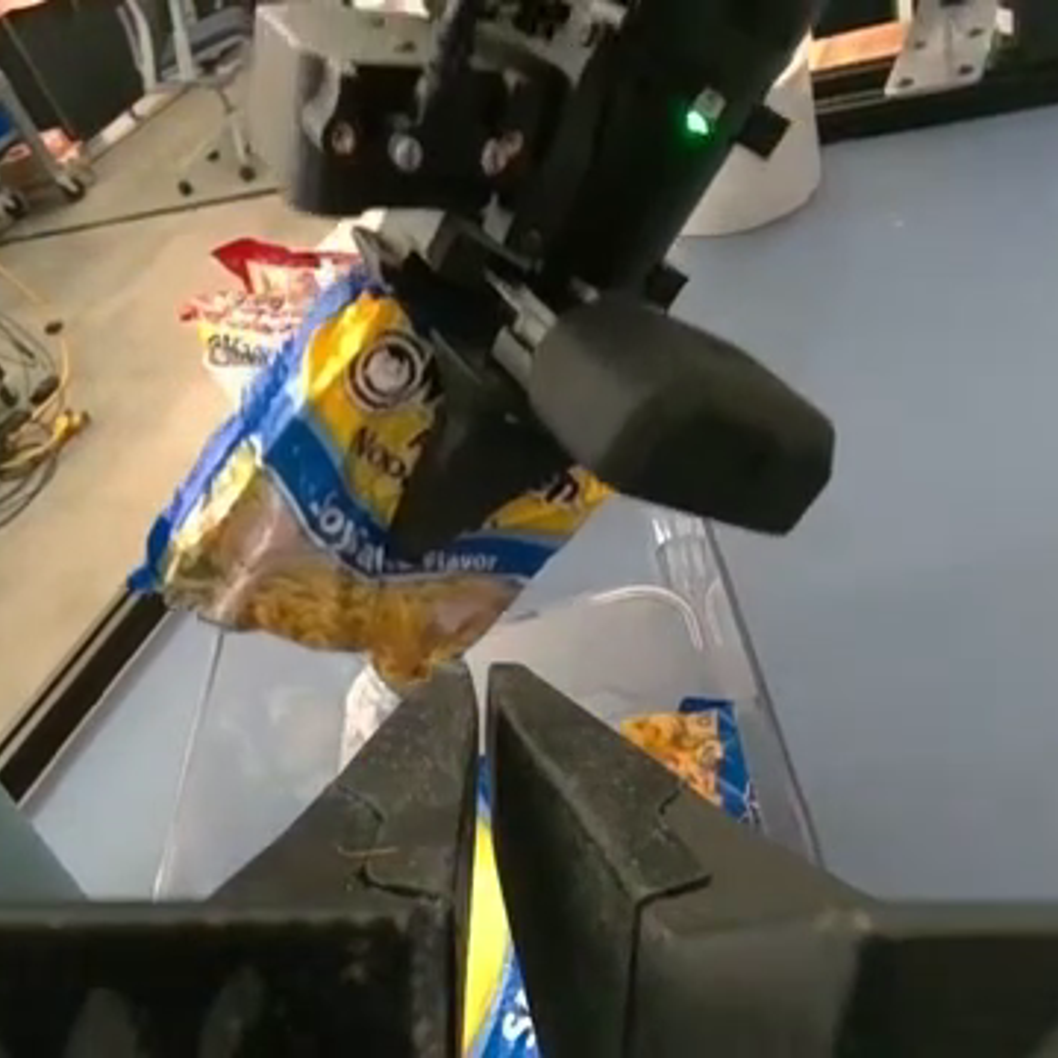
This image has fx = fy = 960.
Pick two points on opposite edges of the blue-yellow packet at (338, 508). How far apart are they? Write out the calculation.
Real size ~ 10.0 cm
Endpoints: (234, 415), (480, 634)
Size in pixels = sqrt((480 - 234)**2 + (634 - 415)**2) = 329 px
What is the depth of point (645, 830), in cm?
6.7
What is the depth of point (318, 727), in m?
0.395
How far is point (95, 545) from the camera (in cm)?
230.4
